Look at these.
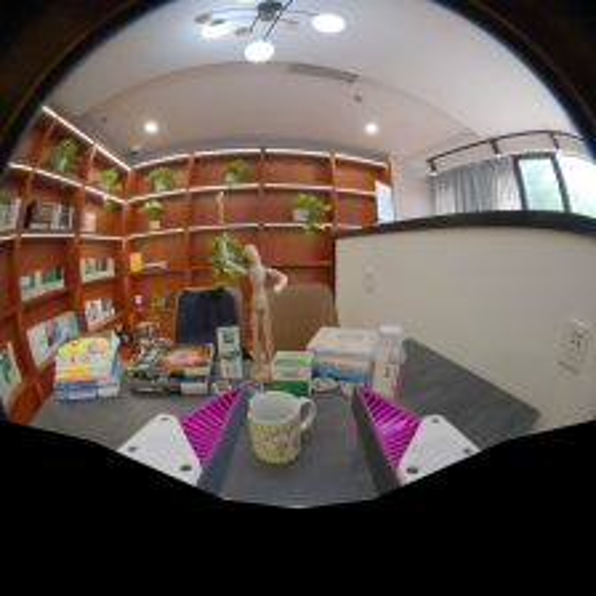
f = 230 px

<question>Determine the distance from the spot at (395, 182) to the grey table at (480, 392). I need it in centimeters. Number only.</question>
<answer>288</answer>
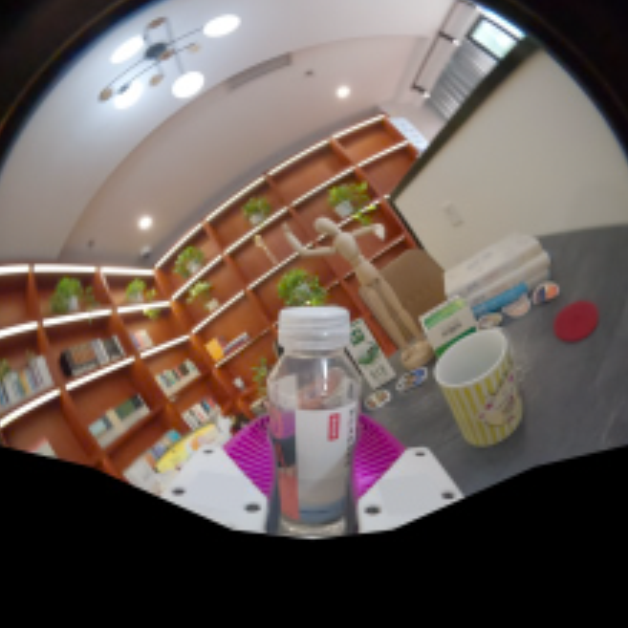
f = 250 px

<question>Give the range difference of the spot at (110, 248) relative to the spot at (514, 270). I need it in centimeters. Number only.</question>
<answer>156</answer>
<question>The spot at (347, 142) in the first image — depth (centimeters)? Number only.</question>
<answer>233</answer>
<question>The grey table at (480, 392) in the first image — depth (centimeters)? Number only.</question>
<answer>39</answer>
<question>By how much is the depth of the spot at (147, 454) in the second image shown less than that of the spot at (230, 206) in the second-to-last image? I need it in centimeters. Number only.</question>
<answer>108</answer>
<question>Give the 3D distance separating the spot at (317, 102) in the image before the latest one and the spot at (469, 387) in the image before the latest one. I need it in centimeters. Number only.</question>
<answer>235</answer>
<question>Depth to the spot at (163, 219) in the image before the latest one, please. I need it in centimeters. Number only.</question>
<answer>233</answer>
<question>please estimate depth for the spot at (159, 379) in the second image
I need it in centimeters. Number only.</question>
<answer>203</answer>
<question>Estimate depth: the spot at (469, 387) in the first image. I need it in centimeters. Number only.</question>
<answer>42</answer>
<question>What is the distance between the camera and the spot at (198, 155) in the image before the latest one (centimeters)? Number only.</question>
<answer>211</answer>
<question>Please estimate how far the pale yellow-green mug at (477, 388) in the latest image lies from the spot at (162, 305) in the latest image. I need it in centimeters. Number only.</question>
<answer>293</answer>
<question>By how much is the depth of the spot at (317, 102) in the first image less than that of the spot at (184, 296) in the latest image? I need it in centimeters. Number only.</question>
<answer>116</answer>
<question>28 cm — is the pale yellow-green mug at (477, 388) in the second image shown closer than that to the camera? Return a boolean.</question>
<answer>True</answer>
